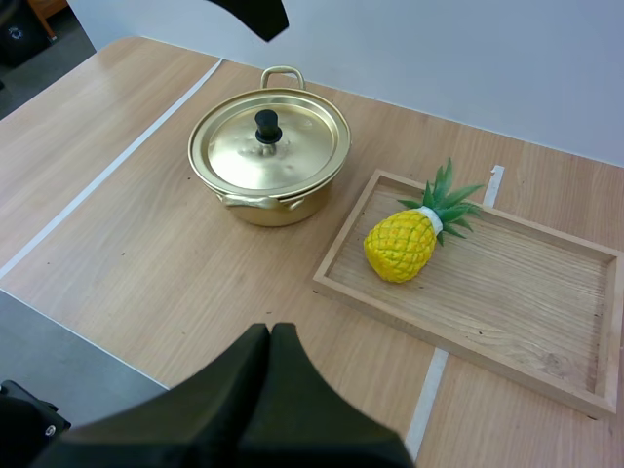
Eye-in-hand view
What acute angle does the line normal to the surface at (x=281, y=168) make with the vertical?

About 5°.

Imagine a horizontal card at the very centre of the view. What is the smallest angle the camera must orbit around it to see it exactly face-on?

About 34°.

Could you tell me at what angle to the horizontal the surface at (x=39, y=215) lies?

About 0°.

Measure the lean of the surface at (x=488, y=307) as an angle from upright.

About 90°.

